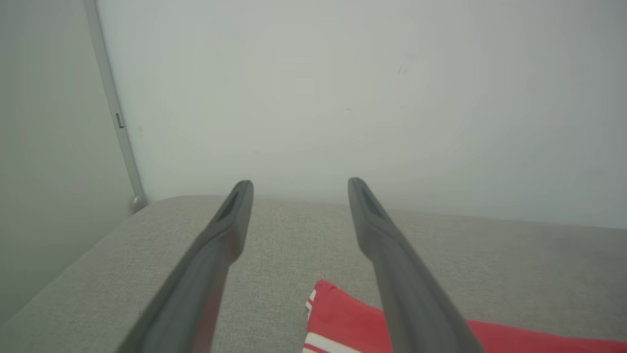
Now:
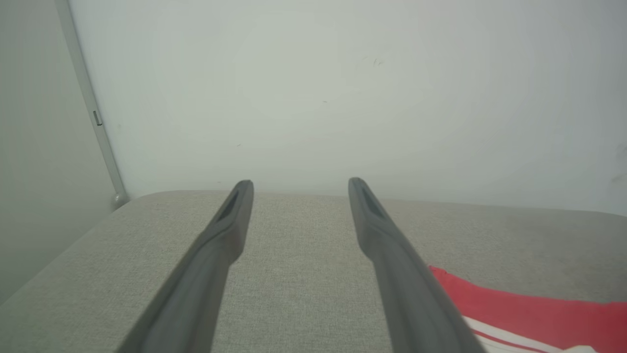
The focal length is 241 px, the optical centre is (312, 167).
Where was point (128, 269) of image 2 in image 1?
[149, 277]
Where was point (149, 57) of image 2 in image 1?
[173, 61]
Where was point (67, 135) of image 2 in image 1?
[91, 137]
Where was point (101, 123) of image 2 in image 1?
[123, 126]
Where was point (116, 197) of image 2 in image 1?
[135, 199]
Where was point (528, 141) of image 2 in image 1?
[559, 153]
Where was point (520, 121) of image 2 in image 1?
[551, 133]
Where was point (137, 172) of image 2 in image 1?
[156, 175]
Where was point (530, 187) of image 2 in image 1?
[560, 202]
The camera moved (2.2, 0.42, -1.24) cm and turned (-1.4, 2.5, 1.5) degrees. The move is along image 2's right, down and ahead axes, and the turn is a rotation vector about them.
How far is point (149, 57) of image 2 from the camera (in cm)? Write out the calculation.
In image 1: (173, 61)
Lens distortion: small
With the camera's turn undone = (173, 61) rotated by (1.4, -2.5, -1.5) degrees = (154, 55)
Disparity in x = 154 - 149 = 5 px, too small to triangulate
Depth: about 52.0 cm
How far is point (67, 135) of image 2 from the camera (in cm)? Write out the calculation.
In image 1: (91, 137)
Lens distortion: too large to triangulate
Depth: about 49.8 cm
